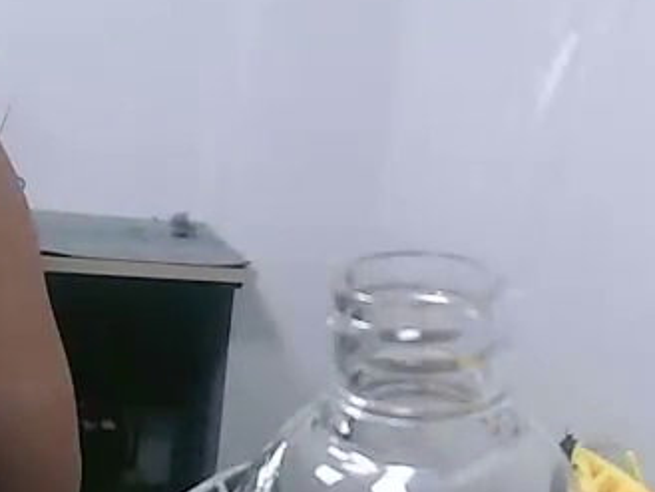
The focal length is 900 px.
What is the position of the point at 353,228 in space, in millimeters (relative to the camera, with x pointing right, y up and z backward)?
(49, 34, -1703)

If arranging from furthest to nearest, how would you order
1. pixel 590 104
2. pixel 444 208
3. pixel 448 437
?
pixel 444 208, pixel 590 104, pixel 448 437

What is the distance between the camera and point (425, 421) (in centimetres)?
10.3

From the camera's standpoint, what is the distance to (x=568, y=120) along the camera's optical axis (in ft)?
3.832

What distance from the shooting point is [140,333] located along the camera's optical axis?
1.546m

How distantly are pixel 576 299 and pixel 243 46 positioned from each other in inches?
33.84

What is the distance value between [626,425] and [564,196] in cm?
31.0

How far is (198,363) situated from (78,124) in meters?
0.483

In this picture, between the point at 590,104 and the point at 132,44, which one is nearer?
the point at 590,104

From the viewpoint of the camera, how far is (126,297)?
1.529 metres

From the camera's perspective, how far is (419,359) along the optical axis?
103 millimetres

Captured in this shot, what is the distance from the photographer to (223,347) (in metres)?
1.600

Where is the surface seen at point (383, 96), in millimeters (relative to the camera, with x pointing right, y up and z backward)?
(103, 272, -1670)

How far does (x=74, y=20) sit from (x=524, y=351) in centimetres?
99.6

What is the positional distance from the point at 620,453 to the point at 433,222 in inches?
21.61

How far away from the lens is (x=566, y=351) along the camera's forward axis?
1.129 meters

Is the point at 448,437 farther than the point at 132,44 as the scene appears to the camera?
No

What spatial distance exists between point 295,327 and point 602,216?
2.569ft

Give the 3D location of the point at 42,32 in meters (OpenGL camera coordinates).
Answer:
(-0.492, 0.367, -1.655)

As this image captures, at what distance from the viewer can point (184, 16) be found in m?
1.689

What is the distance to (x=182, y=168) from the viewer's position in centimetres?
172.4

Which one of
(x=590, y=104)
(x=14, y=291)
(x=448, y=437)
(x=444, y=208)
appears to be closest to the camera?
(x=448, y=437)

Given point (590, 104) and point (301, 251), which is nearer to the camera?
point (590, 104)
